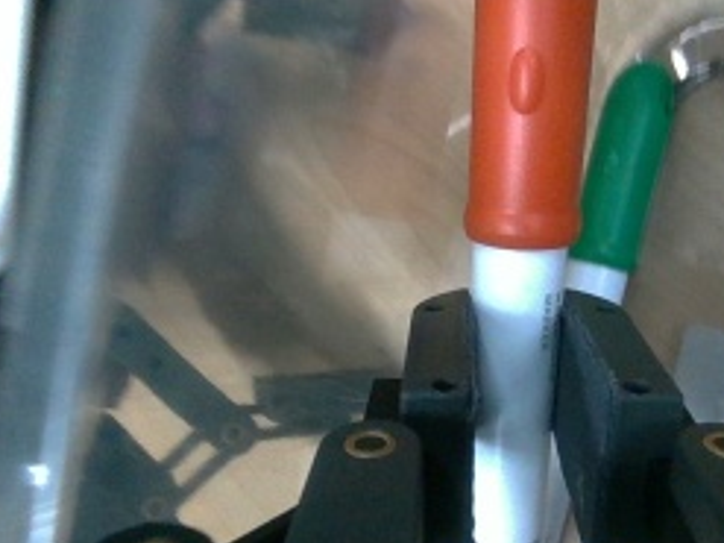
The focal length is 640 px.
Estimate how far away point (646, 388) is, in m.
0.076
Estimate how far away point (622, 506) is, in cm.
7.7
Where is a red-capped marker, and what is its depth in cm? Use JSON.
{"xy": [526, 262], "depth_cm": 9.4}
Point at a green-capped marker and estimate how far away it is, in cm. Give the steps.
Pixel: (619, 174)
Endpoints: (599, 263), (652, 62)
Apparent span = √((652 - 599)² + (263 - 62)²) = 208 px
True span ≈ 4.6 cm
Distance = focal length × true span / apparent span = 640 × 4.6 / 208 = 14.2 cm
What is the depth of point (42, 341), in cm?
12.7
